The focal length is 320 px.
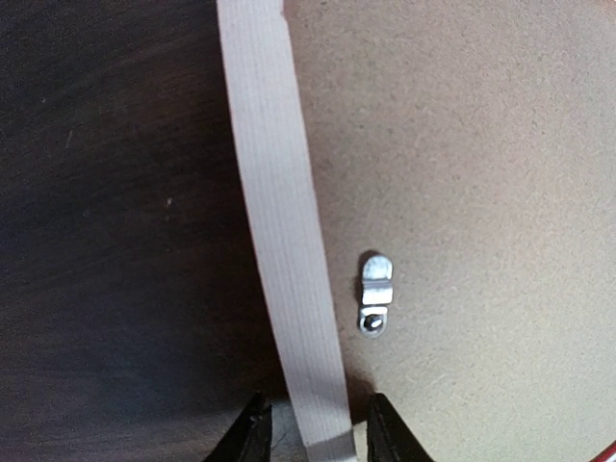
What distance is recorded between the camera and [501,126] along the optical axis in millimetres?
85

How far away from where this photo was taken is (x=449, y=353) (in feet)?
0.319

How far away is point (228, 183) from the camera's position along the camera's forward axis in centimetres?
8.3

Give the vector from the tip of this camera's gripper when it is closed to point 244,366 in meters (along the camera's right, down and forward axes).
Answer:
(-0.022, -0.015, 0.000)

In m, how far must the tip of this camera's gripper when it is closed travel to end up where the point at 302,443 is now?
0.023

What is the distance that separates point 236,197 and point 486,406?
0.400 feet

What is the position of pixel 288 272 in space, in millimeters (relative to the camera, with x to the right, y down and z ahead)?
(-6, 7, 79)

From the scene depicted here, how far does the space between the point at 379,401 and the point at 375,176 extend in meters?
0.063

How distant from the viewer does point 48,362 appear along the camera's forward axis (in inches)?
3.29

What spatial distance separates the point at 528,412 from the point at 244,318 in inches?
5.42

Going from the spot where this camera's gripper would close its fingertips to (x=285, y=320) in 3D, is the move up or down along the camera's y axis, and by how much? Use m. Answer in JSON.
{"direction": "up", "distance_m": 0.033}

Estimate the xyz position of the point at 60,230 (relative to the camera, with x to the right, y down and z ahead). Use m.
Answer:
(-0.078, -0.004, 0.078)

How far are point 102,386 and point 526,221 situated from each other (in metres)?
0.157

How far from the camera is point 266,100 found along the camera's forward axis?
7.3 cm

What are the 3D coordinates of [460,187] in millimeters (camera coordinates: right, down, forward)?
(43, -17, 87)

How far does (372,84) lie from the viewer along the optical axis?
0.078 meters

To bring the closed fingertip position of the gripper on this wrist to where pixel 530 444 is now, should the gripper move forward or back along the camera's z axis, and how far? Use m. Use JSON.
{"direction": "forward", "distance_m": 0.028}

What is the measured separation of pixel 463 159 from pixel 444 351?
0.061 m

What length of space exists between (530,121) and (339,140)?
6.9 cm

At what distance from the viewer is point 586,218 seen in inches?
3.80

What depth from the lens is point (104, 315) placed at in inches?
3.32

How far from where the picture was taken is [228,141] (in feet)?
0.266
